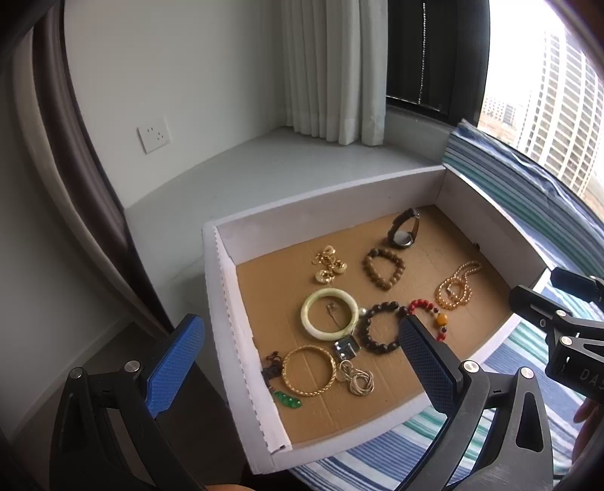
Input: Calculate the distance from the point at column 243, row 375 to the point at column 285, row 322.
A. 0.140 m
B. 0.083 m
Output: A.
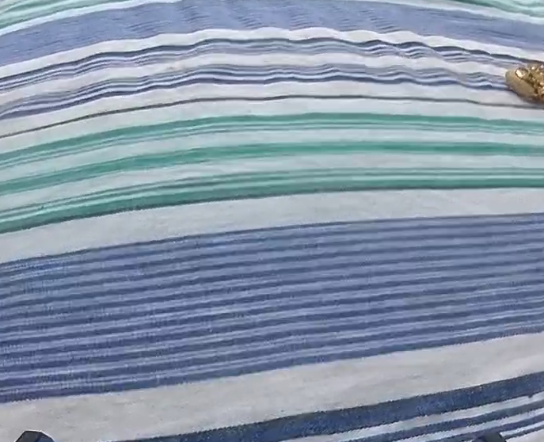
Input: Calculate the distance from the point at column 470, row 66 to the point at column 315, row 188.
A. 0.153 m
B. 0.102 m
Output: A.
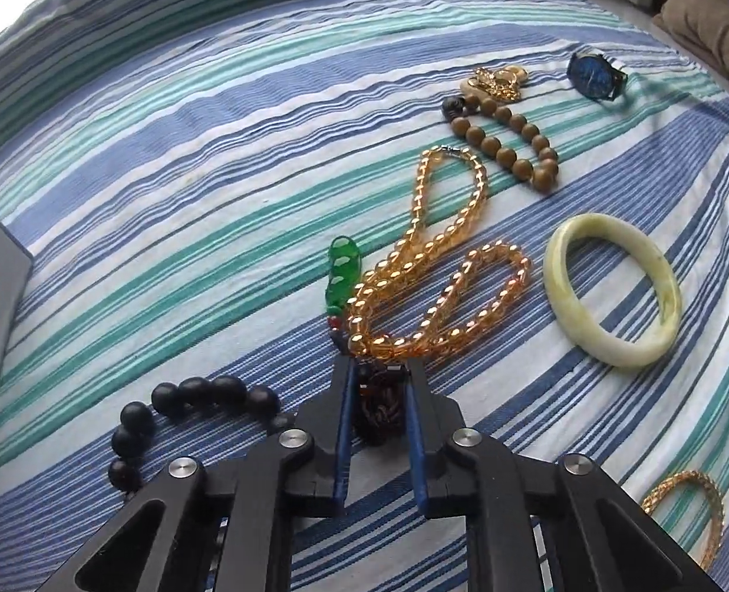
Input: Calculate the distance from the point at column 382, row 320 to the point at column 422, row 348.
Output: 0.020 m
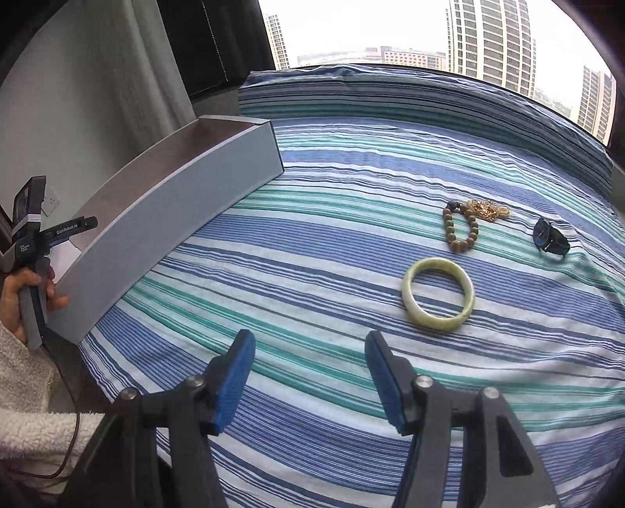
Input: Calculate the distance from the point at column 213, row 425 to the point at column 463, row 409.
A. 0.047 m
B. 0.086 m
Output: B.
